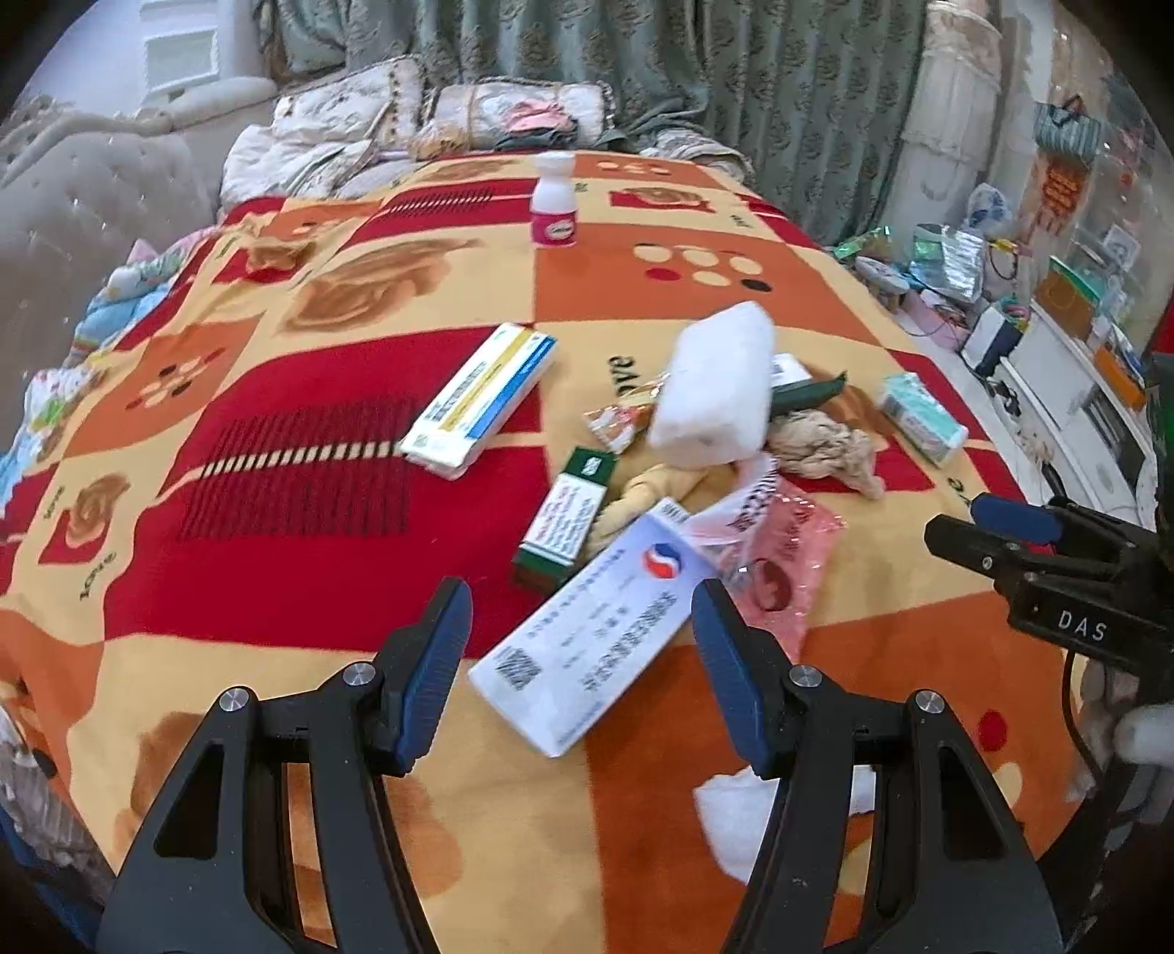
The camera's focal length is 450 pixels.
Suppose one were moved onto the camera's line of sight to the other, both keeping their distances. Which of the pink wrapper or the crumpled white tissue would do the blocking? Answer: The crumpled white tissue
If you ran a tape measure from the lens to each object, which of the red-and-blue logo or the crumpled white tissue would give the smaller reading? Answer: The crumpled white tissue
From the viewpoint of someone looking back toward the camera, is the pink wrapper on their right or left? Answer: Left
